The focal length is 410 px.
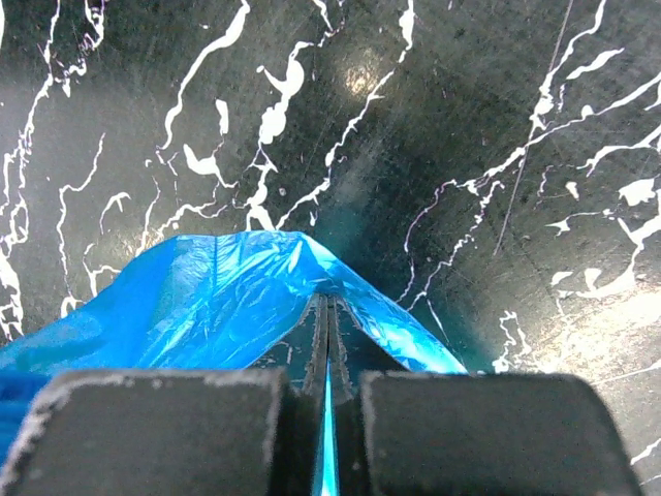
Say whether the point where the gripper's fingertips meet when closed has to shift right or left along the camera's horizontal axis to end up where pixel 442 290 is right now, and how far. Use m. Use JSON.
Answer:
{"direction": "right", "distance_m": 0.038}

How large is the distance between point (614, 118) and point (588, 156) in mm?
11

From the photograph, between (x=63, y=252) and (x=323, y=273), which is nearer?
(x=323, y=273)

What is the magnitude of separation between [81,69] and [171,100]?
0.044 m

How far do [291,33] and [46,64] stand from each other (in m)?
0.109

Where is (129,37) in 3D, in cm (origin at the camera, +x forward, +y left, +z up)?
(14.4, 7.4, 7.7)

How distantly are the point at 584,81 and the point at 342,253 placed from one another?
87 mm

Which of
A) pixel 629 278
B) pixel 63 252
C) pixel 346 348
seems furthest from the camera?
pixel 63 252

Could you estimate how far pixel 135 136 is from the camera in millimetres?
158

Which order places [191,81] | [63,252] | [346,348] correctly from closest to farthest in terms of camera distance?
[346,348] → [191,81] → [63,252]

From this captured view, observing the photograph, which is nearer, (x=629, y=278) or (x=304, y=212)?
(x=629, y=278)

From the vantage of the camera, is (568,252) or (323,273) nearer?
(568,252)

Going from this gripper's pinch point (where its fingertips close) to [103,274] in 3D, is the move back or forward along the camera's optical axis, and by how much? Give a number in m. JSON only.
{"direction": "forward", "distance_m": 0.043}

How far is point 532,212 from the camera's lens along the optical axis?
0.119 meters

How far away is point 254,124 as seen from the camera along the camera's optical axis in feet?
0.458

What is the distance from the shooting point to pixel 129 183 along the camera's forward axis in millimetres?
167

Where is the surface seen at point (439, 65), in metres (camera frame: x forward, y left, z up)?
(0.114, -0.030, 0.053)

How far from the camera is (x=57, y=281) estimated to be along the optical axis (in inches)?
8.13

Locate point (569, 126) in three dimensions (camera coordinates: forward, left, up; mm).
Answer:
(108, -64, 34)

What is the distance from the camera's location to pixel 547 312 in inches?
5.01

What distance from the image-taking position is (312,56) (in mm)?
125

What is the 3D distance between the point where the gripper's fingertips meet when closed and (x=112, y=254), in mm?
109

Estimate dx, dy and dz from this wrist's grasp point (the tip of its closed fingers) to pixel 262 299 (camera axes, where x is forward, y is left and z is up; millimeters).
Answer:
(2, 25, 2)

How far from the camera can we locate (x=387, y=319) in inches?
5.62

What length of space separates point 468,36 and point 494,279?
0.072 meters

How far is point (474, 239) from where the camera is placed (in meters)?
0.127
